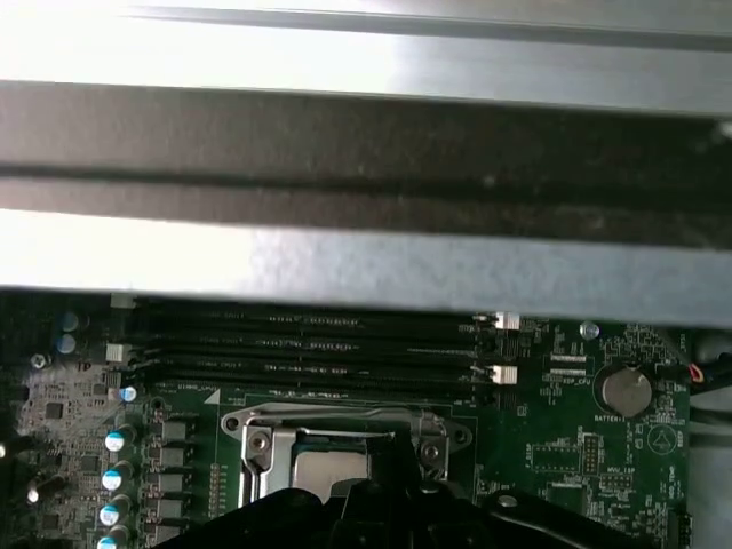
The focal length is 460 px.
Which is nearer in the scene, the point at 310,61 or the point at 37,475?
the point at 37,475

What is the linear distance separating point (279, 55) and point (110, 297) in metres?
0.136

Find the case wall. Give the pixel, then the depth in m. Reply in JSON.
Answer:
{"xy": [344, 150], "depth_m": 0.039}

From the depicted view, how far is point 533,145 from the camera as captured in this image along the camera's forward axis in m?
0.039

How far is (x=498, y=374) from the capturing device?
0.171 m

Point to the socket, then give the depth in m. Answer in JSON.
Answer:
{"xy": [257, 439], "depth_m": 0.181}

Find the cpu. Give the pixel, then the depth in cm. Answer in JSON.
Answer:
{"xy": [326, 467], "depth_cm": 17.8}

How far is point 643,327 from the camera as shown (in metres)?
0.189

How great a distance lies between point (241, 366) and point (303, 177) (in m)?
0.160

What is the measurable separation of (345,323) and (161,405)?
84mm

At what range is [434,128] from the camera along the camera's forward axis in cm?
3.9

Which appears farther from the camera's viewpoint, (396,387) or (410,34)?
(410,34)

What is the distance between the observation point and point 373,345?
18.6 centimetres

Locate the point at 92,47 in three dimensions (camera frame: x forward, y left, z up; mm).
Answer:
(216, 131, 112)

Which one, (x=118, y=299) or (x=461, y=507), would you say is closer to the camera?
(x=461, y=507)

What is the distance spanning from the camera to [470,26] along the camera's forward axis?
21.9 centimetres

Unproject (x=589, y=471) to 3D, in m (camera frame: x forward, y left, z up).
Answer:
(0.187, -0.094, -0.080)

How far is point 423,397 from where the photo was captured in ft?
0.606

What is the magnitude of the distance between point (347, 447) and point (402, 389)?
0.032m

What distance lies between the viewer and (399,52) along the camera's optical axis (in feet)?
0.717
